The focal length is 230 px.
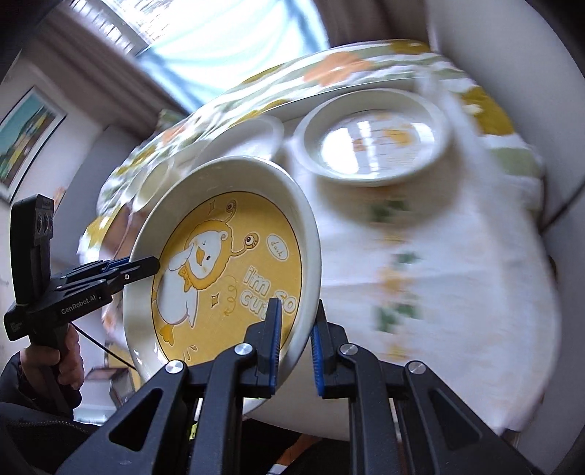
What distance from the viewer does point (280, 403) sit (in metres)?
0.172

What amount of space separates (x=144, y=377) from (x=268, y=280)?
139 mm

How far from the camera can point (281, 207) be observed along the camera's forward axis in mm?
154

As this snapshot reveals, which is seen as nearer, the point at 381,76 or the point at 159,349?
the point at 159,349

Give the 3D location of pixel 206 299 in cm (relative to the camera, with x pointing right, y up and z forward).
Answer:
(-6.7, -3.8, 16.2)

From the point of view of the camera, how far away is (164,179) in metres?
0.316

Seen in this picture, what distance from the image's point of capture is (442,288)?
0.505 ft

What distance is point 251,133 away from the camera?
338mm

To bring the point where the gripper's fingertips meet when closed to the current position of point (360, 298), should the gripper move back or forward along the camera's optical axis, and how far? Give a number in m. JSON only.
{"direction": "forward", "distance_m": 0.054}

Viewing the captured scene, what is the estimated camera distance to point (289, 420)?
16.2 cm

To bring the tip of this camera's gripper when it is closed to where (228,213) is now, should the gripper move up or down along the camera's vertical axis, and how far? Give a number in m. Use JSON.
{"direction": "up", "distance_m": 0.067}

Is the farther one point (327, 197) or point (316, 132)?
point (316, 132)

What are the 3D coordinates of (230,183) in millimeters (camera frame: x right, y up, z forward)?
(-52, 56, 179)

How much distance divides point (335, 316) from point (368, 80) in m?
0.777

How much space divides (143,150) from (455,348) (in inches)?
65.36

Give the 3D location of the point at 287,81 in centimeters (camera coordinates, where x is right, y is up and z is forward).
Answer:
(-2.4, 72.1, 76.3)

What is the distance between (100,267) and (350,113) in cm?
37.2

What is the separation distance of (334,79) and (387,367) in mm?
888

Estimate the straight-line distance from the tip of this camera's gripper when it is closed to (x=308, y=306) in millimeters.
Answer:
32

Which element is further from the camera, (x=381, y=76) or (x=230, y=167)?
(x=381, y=76)

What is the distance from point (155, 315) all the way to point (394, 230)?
0.238 m

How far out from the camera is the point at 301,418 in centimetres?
15.9

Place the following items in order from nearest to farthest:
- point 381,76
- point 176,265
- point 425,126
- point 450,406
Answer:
point 450,406 < point 176,265 < point 425,126 < point 381,76

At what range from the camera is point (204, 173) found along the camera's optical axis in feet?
0.588

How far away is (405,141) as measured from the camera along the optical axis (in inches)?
8.71

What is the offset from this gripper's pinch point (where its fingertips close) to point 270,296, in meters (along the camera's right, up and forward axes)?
(-0.015, 0.007, 0.010)

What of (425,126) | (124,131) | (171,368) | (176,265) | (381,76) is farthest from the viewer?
(124,131)
